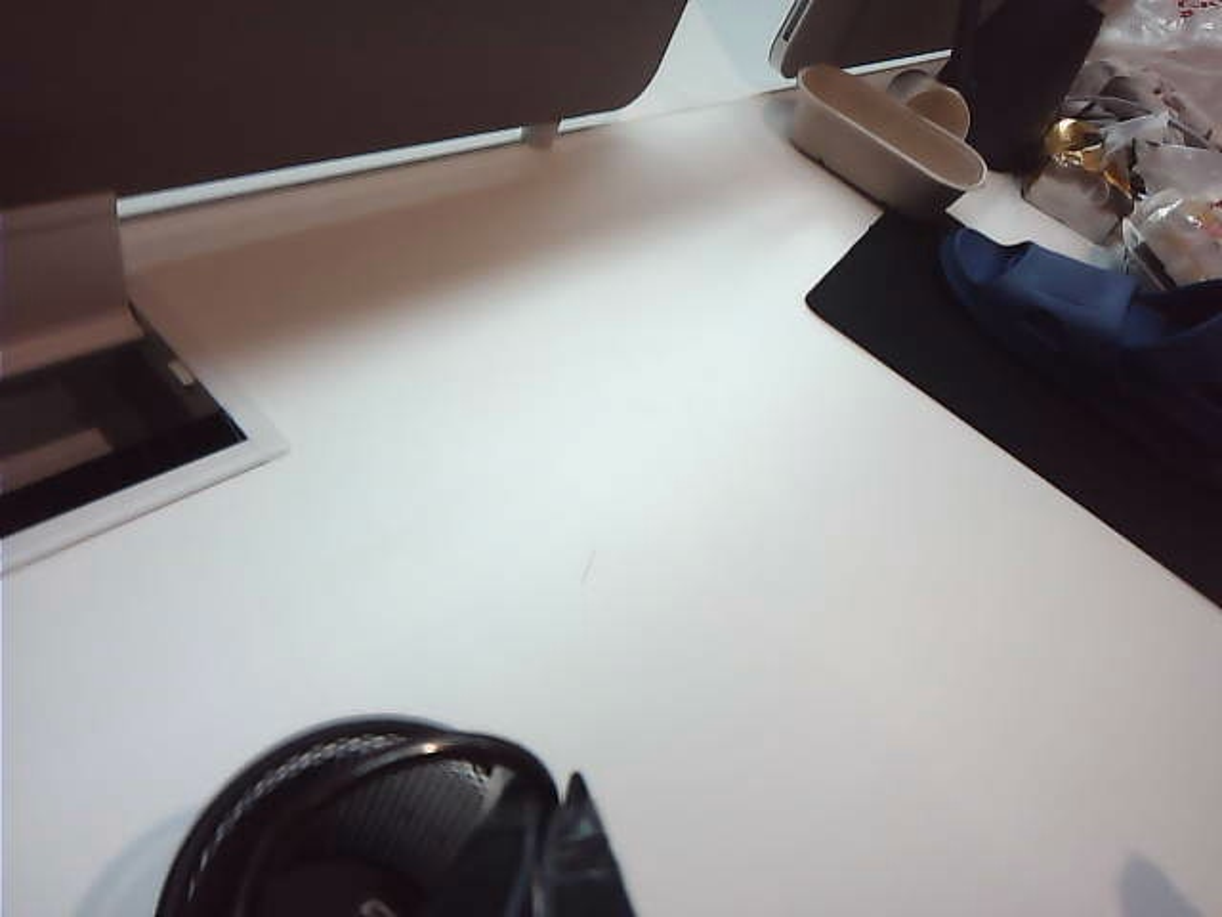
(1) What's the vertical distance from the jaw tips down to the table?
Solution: 224mm
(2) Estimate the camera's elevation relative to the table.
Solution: 317mm
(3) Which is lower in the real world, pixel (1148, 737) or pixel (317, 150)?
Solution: pixel (1148, 737)
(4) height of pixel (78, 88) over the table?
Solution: 87mm
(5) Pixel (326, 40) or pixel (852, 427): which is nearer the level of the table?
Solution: pixel (852, 427)
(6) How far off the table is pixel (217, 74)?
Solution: 87mm
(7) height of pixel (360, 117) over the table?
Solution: 52mm
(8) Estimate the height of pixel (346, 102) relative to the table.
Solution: 63mm
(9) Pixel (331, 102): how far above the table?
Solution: 63mm
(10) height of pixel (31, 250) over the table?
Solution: 39mm
